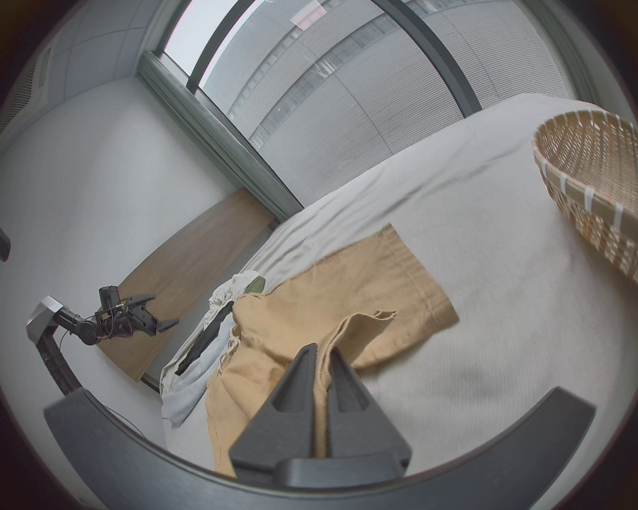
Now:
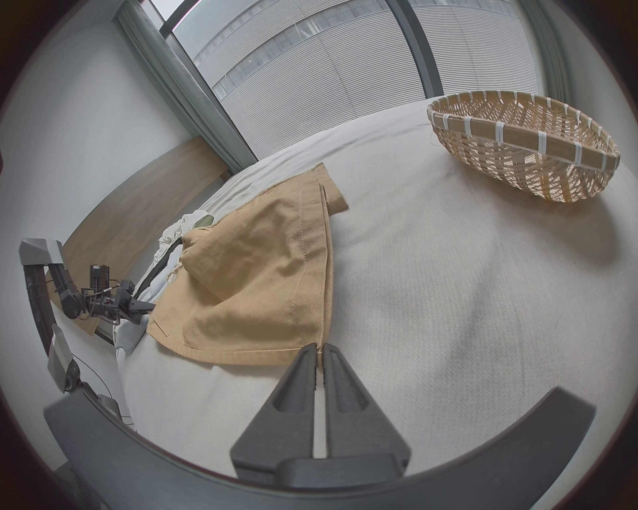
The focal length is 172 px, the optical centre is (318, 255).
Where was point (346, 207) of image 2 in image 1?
[456, 320]
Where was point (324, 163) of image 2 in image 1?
[393, 225]
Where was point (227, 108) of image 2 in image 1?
[266, 158]
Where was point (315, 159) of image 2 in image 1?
[378, 216]
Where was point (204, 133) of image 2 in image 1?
[247, 184]
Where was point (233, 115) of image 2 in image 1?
[273, 164]
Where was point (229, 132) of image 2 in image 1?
[271, 182]
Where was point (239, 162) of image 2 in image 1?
[285, 210]
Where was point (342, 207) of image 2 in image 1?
[451, 320]
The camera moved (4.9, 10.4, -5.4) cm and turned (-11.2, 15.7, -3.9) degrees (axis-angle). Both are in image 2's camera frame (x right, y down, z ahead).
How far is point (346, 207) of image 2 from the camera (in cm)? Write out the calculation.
Same point in image 1: (456, 320)
Lens distortion: too large to triangulate
Estimated depth ~ 22.4 cm
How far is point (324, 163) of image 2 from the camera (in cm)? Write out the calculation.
Same point in image 1: (393, 225)
Lens distortion: too large to triangulate
Estimated depth ~ 39.7 cm
